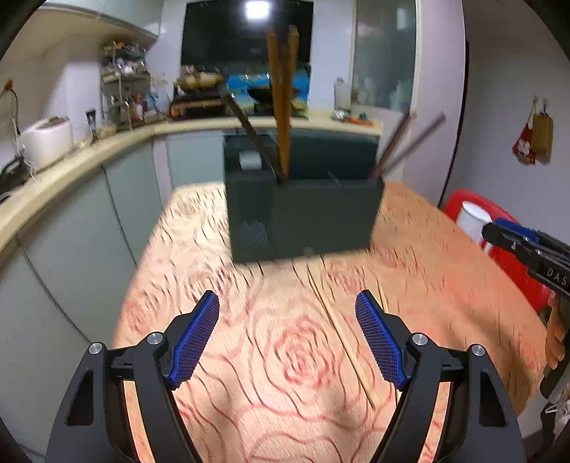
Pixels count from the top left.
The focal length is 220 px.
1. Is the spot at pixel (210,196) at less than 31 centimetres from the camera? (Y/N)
N
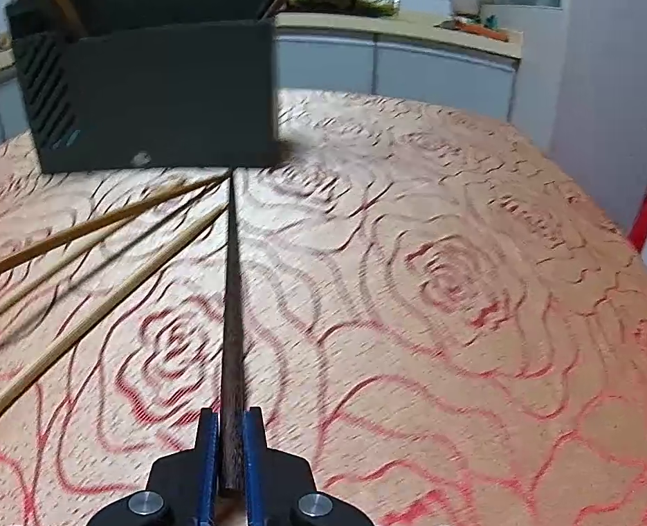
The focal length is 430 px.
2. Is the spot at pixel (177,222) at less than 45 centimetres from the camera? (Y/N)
Y
